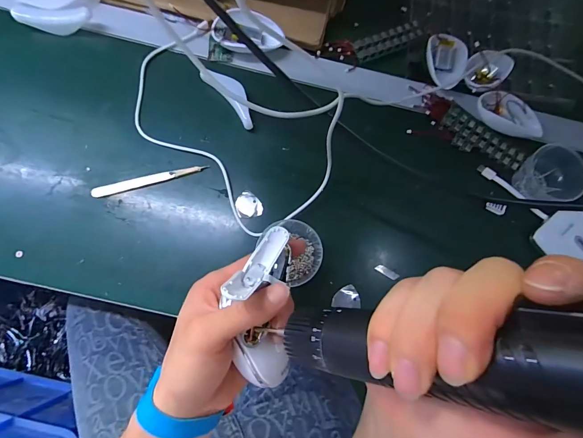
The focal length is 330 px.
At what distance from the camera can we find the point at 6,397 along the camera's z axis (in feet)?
2.04

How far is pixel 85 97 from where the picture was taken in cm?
40.0

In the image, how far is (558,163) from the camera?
0.36 metres

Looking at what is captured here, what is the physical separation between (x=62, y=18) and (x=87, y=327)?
1.461 feet

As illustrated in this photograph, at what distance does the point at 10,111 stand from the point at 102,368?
369 millimetres

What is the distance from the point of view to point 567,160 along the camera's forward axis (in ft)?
1.17

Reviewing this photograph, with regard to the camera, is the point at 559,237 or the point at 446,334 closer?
the point at 446,334

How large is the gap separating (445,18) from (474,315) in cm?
47.6

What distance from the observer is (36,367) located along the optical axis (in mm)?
851

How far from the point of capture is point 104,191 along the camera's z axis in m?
0.38

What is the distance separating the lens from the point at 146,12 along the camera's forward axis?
429mm

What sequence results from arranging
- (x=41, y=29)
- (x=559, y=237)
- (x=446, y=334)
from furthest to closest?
(x=41, y=29) > (x=559, y=237) > (x=446, y=334)

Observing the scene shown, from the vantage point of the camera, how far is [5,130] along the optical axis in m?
0.39

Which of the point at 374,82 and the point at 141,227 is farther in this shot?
the point at 374,82

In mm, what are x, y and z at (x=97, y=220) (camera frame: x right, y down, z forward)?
(-210, 1, 375)

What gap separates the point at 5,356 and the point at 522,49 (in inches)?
48.25

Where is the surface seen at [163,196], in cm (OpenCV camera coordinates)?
(-14.3, -2.5, 38.0)

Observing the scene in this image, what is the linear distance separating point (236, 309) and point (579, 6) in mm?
622

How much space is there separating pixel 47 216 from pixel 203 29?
28.4 cm

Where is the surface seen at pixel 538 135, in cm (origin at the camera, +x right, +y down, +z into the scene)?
(29.6, -10.0, 37.7)

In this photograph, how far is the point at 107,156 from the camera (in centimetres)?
38.9

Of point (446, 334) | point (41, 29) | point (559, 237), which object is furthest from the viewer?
point (41, 29)

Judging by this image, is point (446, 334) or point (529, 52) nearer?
point (446, 334)
